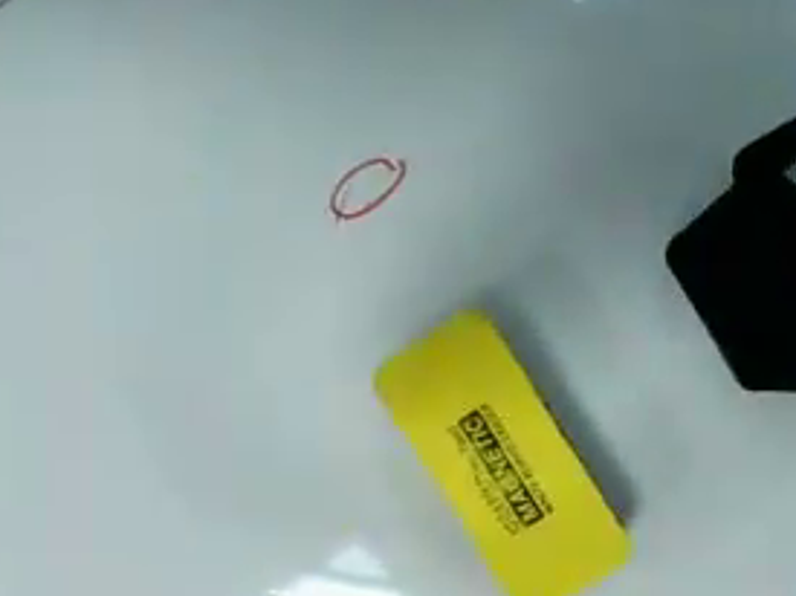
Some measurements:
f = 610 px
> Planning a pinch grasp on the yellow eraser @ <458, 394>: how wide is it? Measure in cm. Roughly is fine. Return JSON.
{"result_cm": 5}
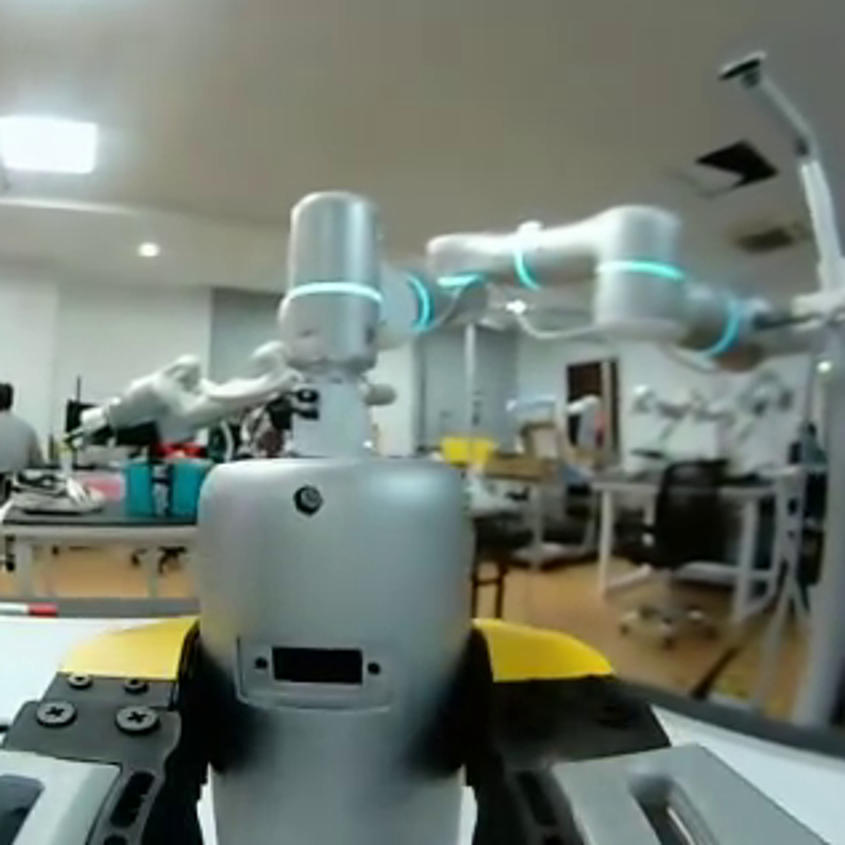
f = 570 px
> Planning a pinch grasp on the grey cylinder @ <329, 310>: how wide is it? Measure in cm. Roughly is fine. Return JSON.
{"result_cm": 9}
